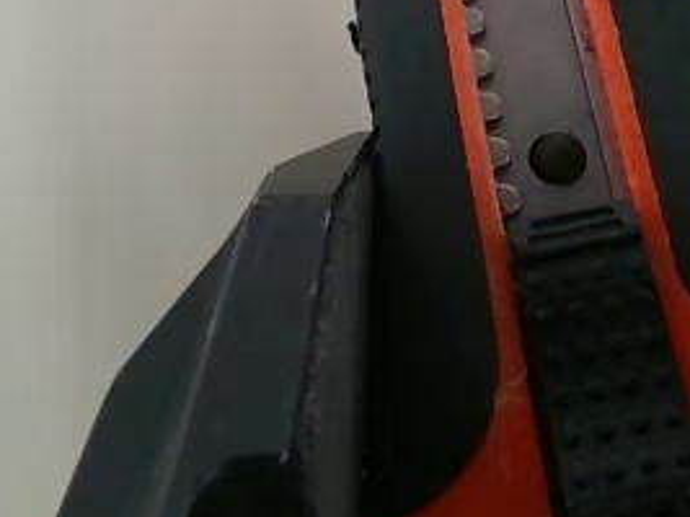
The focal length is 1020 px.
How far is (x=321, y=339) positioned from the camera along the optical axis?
6.9 centimetres

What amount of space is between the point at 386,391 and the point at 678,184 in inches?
1.17

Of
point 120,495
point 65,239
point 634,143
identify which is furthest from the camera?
point 65,239

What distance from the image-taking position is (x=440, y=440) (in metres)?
0.081

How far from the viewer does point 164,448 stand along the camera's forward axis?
6.5 cm

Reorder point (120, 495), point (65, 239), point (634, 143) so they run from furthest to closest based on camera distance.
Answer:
1. point (65, 239)
2. point (634, 143)
3. point (120, 495)

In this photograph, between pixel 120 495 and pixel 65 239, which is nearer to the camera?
pixel 120 495

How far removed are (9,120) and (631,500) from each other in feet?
0.334

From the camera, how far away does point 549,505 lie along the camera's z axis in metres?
0.079

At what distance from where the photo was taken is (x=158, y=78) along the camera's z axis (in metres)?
0.142

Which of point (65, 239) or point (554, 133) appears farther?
point (65, 239)

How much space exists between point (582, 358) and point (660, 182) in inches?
0.67

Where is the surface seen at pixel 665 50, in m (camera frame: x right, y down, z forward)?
(0.029, -0.019, 0.089)

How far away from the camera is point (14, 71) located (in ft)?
0.485

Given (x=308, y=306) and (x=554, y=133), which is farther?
(x=554, y=133)

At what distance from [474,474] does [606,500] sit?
1.0 cm

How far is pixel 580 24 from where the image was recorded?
9.3 centimetres

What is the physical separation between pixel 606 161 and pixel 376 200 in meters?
0.020

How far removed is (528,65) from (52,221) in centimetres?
6.9

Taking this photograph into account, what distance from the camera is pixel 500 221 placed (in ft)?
0.283

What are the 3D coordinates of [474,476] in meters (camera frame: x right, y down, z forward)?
(0.010, 0.017, 0.080)

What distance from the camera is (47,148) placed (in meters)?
0.141

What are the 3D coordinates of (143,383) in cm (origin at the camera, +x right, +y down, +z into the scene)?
(-1.3, 0.8, 7.0)
